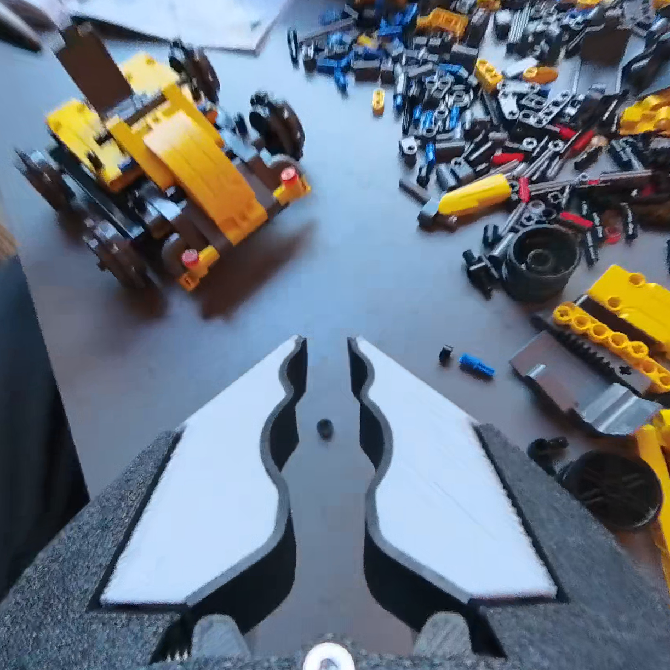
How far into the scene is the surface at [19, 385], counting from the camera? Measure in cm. 35.6 cm
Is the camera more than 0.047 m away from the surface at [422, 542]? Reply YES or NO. YES
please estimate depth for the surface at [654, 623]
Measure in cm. 5.6 cm
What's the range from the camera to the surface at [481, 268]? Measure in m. 0.219 m
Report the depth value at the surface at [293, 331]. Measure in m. 0.224 m
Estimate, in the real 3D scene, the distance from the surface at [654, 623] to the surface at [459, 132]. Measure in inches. 10.2 in
